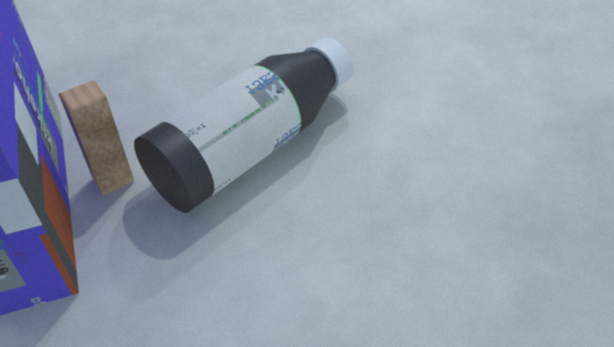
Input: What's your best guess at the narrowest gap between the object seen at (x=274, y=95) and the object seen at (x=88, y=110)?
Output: 0.2 inches
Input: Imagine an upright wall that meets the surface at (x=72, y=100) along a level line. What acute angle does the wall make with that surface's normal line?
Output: 0°
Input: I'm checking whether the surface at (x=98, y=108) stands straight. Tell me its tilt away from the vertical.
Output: 0°
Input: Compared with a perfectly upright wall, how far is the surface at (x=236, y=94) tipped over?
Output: 85°
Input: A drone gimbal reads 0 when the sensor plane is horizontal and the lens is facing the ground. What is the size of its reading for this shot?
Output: 43°
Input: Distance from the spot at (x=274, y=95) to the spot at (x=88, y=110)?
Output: 3.7 inches
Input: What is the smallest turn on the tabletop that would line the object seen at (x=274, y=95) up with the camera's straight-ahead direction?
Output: 45°
